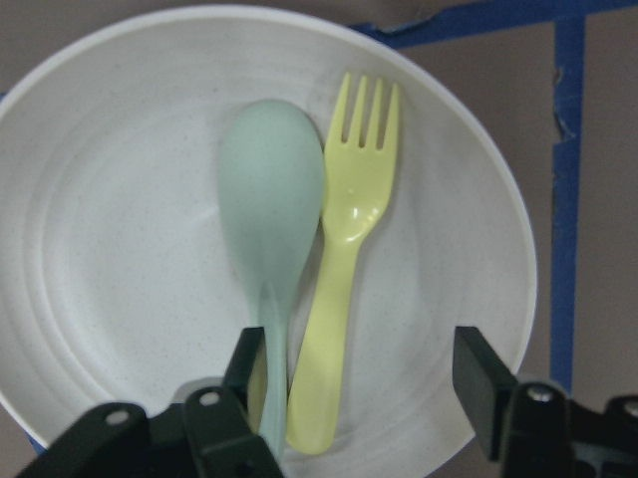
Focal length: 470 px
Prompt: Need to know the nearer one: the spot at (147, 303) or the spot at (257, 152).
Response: The spot at (257, 152).

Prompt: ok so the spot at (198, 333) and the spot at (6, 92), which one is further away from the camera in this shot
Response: The spot at (198, 333).

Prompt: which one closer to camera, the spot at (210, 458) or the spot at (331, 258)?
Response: The spot at (210, 458).

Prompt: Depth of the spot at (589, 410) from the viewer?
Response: 10.0 cm.

